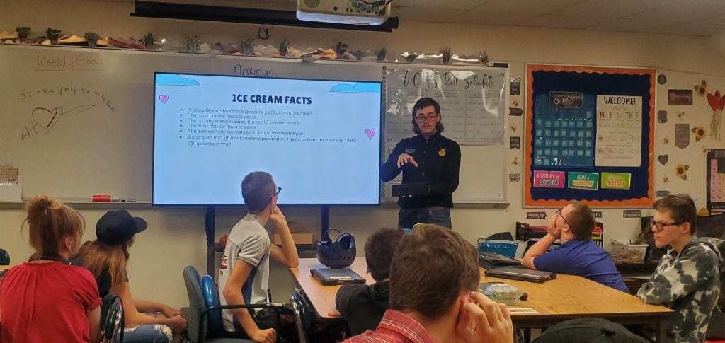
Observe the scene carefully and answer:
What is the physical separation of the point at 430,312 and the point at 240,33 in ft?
10.7

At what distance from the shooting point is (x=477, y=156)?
4.36m

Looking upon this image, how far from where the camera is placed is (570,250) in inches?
107

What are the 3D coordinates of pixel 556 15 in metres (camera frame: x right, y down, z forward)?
(1.41, -1.14, 4.17)

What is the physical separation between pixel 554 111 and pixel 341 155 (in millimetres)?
1783

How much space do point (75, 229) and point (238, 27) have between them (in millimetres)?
2333

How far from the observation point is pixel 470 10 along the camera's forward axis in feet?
13.2

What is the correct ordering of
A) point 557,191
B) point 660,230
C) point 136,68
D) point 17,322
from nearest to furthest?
point 17,322 → point 660,230 → point 136,68 → point 557,191

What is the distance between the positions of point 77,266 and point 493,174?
123 inches

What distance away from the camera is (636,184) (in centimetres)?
465

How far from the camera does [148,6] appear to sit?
3658 millimetres

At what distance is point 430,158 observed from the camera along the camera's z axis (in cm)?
384

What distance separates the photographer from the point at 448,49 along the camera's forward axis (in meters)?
4.32

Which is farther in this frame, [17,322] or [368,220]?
[368,220]

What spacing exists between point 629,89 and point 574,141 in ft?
2.10

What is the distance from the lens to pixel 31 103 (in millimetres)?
3707

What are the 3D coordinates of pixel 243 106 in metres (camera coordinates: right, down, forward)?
(-0.80, -0.44, 3.85)

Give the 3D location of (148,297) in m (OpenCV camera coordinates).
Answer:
(-1.49, 0.87, 3.96)

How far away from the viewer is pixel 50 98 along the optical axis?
373 centimetres

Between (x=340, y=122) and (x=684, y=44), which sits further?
(x=684, y=44)

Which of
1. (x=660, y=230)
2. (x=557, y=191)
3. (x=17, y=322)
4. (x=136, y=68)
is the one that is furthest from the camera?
(x=557, y=191)

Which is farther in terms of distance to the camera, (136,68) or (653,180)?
(653,180)

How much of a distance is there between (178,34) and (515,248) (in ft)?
9.19
